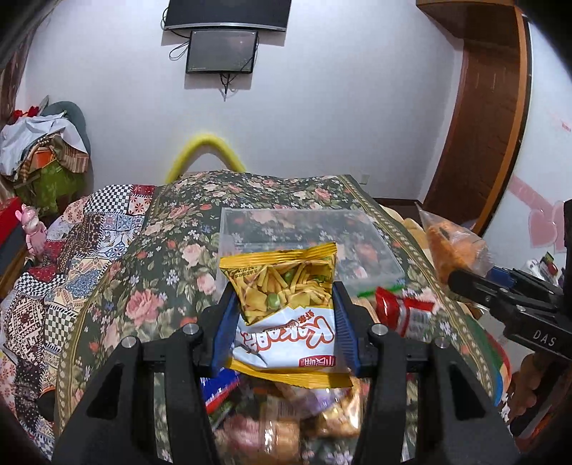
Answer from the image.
Q1. Who's farther from the camera here, the red snack bag located at column 404, row 311 or the yellow arch located at column 203, row 153?
A1. the yellow arch

Q2. Along the viewing direction, how far away is the floral bedspread located at column 167, row 271 (inches)? Round it.
A2. ~12 inches

Q3. From the viewpoint of this shot, is the yellow-and-white chip bag located at column 282, row 307 under 3 inches away?
A3. no

Q4. depth of pixel column 301, row 332
I need it in inches. Round it.
A4. ~4 inches

Q5. camera to pixel column 312, row 118 distance pls
I need it in inches. Round it.
A5. ~54 inches

Q6. Which object, pixel column 300, row 91 or pixel column 237, row 313, has more distance to the camera?
A6. pixel column 300, row 91

Q7. Please verify whether the lens is less than 30 inches from pixel column 460, row 158.
A7. no

Q8. How far away from the viewer does pixel column 266, row 324 sit (inches)? Round it.
A8. ~4 inches

